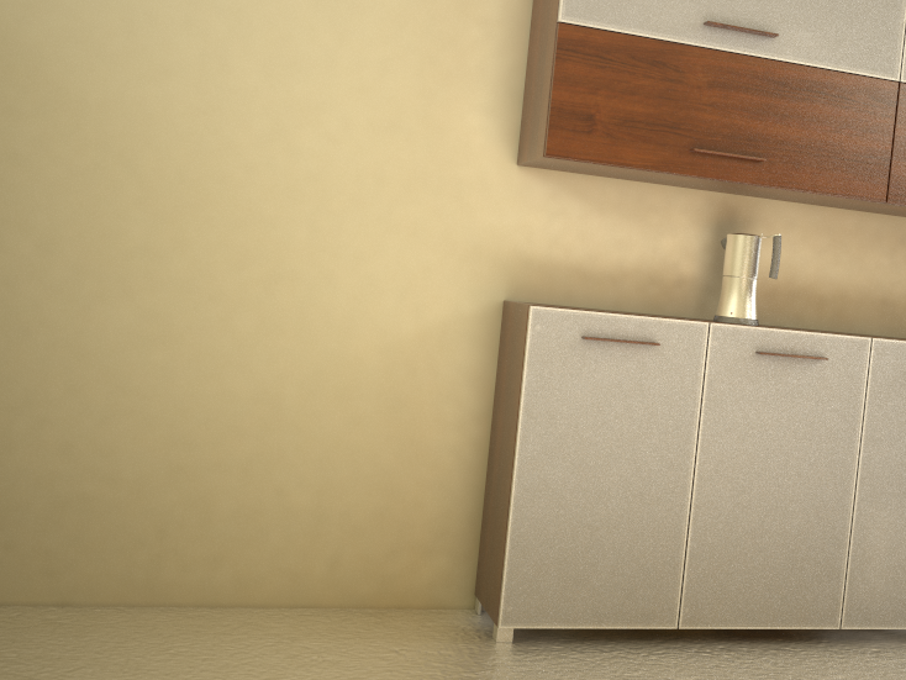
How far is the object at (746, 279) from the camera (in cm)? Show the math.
Endpoints: (754, 234), (744, 325)
Real size ≈ 30.0 cm
Apparent size = √((754 − 744)² + (325 − 234)²) = 92 px
Focal length ≈ 1090 px
Depth = focal length × real size / apparent size = 1090 × 30.0 / 92 = 355.4 cm
